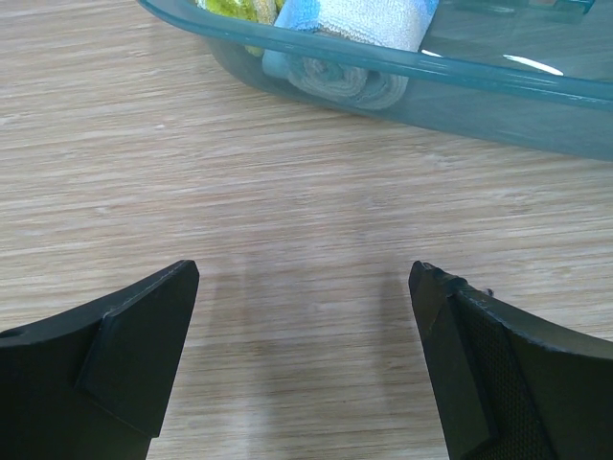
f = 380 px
What lateral correction lines the TCP up with the towel at (397, 24)? Reply in plain English.
Answer: Estimate: 4.1cm right.
What's the depth of the towel at (397, 24) in this frame? Reply in plain English.
Answer: About 16.0cm.
